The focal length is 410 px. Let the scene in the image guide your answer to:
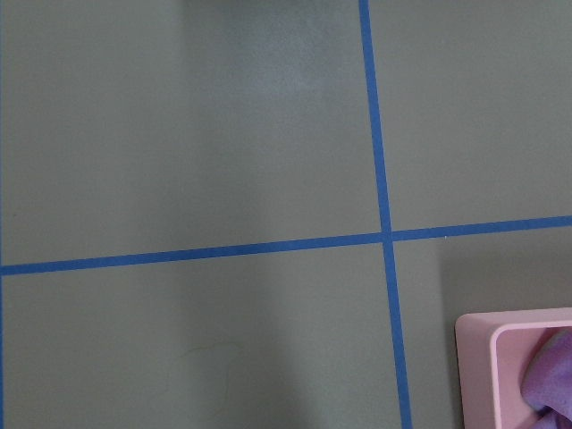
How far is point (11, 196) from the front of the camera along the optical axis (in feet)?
1.424

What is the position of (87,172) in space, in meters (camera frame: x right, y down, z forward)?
(-0.209, -0.043, 0.432)

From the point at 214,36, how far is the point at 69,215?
242 mm

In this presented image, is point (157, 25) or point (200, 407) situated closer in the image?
point (200, 407)

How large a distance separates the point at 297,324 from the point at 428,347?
129 mm

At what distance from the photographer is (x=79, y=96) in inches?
17.31

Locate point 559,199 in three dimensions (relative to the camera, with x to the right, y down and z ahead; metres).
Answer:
(0.270, -0.013, 0.408)

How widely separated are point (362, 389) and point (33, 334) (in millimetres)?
336

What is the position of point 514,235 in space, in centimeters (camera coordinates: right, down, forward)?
(22.4, 2.2, 40.7)

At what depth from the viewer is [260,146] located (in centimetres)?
42.6

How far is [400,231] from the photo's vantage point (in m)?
0.412

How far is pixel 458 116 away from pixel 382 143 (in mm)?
81

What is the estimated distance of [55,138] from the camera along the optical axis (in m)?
0.437

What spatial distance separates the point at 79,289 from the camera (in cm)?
42.2

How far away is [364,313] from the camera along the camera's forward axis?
0.407 meters

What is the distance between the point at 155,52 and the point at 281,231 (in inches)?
9.24

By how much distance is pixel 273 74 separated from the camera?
0.432 metres

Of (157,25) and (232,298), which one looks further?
(157,25)

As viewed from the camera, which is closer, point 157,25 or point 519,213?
point 519,213

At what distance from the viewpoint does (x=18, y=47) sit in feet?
1.468

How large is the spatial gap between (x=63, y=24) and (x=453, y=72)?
1.372 feet
